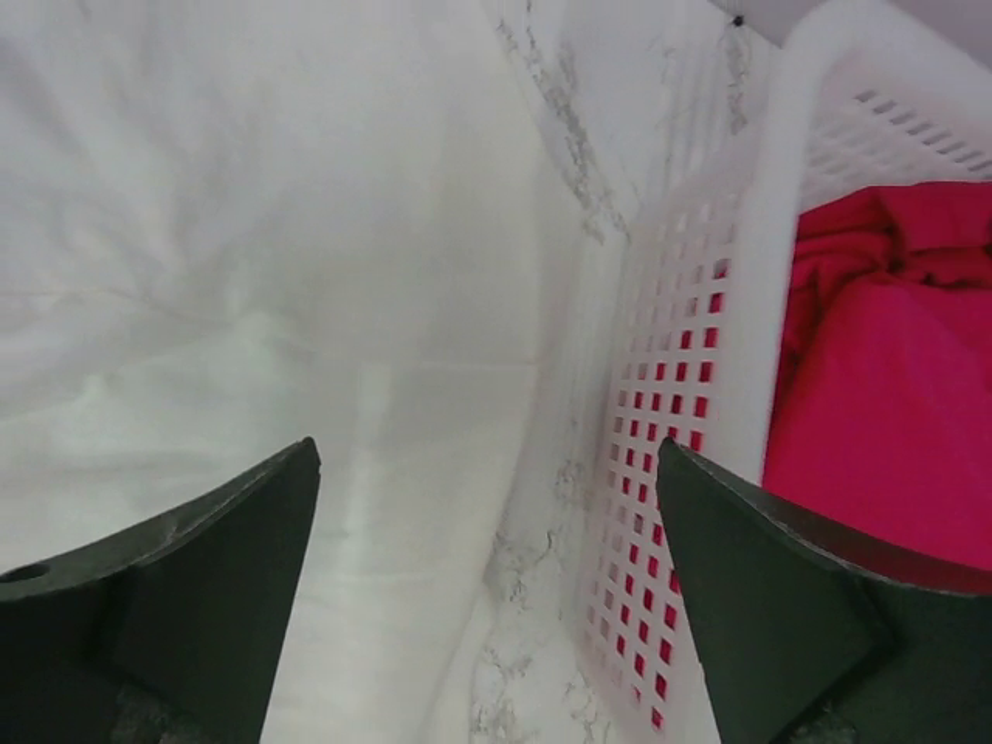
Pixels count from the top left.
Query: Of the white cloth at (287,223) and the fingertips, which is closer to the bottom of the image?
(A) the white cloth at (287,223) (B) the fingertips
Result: B
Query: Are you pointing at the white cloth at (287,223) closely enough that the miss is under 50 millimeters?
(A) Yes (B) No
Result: B
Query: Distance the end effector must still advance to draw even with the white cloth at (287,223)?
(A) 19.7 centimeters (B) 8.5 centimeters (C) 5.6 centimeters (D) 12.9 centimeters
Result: B
